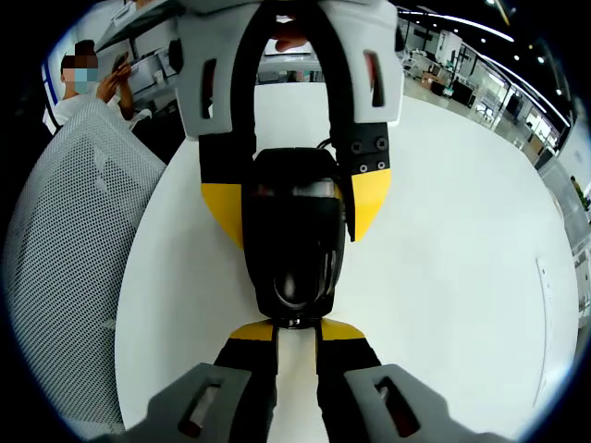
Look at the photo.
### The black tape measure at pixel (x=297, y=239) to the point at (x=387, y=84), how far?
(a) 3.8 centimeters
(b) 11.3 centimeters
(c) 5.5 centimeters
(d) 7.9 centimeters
d

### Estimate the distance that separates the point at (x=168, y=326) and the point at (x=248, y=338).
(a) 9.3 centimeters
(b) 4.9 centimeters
a

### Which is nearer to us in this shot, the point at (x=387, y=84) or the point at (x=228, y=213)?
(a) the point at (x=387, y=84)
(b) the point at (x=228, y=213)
a

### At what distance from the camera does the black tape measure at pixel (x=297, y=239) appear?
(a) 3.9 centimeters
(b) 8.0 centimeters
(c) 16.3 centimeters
b

